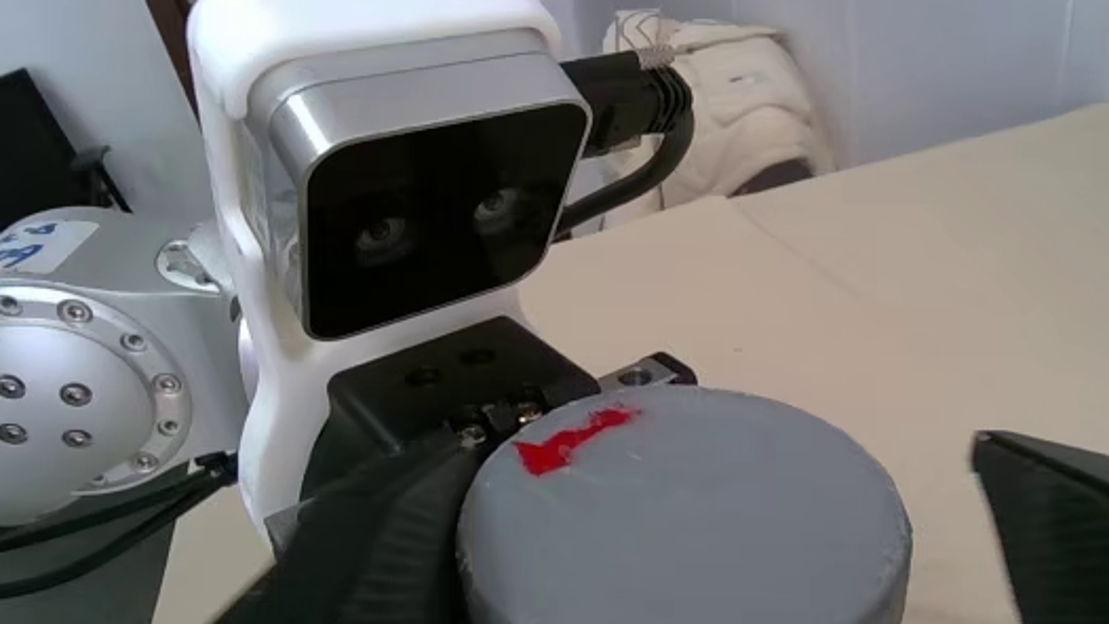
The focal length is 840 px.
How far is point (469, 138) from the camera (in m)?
0.109
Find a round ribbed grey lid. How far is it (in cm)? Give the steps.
Location: (701, 576)
Endpoints: (460, 561), (907, 561)
Size in the image = 907 - 460 = 447 px
Physical size ≈ 4.5 cm
Distance from the camera = focal length · physical size / size in the image = 840 · 4.5 / 447 = 8.5 cm
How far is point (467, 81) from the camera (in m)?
0.108
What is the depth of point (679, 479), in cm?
9.4
